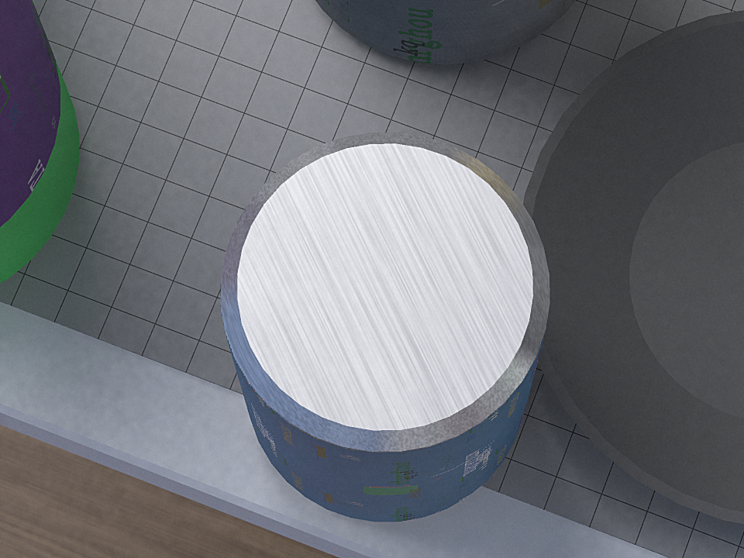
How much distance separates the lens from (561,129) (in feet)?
2.125

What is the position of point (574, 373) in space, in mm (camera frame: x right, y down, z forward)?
(52, 24, 635)

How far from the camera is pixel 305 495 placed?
638mm

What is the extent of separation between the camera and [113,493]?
1.492 metres

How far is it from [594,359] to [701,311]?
1.38 inches

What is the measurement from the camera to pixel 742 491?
628mm

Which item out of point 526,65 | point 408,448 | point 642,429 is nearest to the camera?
point 408,448

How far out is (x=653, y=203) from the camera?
0.661 metres

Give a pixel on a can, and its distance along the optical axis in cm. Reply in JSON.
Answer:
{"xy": [385, 322], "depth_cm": 54.5}

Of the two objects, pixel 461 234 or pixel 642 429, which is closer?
pixel 461 234

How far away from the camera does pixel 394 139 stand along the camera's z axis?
1.828 ft

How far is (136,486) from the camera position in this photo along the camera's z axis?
1.493 m

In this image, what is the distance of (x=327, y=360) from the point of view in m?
0.543

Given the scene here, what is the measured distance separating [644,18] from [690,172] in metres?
0.047

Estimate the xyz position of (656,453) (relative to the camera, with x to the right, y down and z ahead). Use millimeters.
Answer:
(73, 45, 631)

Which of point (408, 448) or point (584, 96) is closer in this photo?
point (408, 448)

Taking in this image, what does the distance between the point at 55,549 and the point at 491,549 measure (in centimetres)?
87.4
